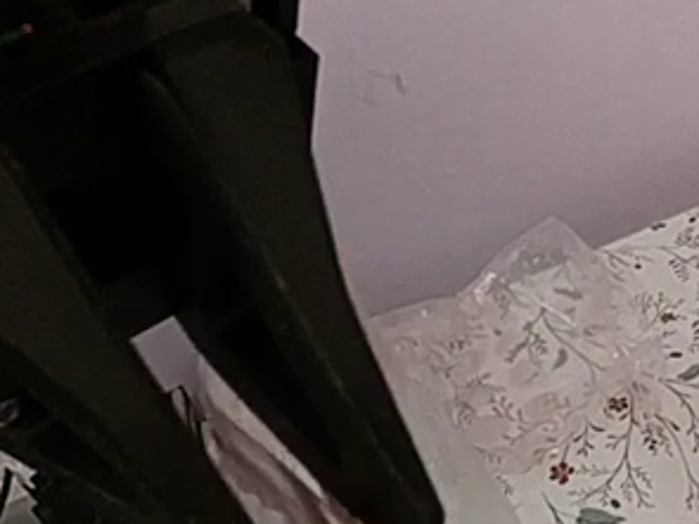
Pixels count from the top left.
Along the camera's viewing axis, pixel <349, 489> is 105 mm out.
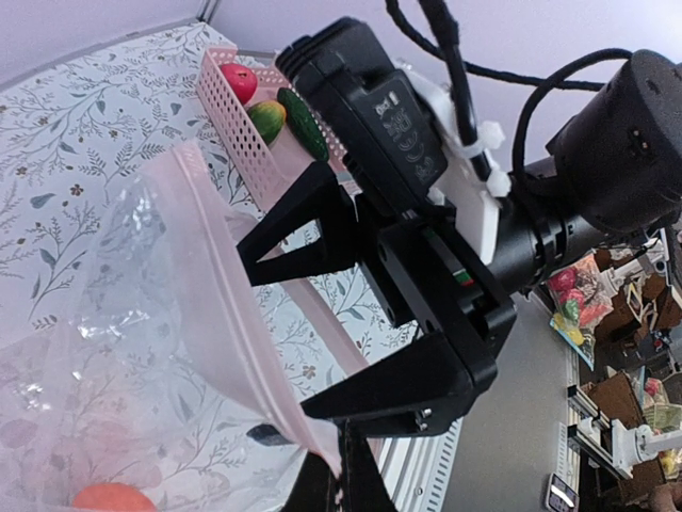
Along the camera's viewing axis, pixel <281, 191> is 451 mm out.
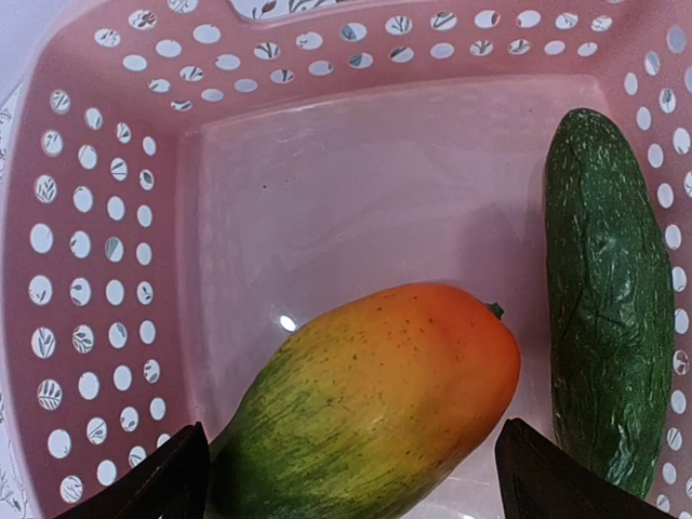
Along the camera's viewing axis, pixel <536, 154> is 124 mm out.
